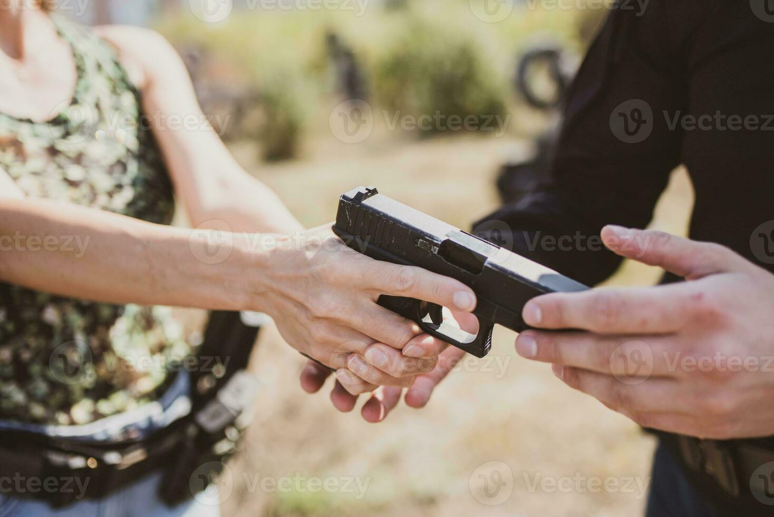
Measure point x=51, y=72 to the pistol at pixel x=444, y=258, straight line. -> 34.1 cm.
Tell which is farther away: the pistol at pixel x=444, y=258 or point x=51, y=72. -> Point x=51, y=72.
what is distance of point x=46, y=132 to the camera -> 51.5 cm.
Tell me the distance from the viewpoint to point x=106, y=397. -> 55.3 cm.
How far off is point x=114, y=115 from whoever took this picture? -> 56.0 cm.
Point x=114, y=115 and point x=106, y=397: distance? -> 22.5 cm.
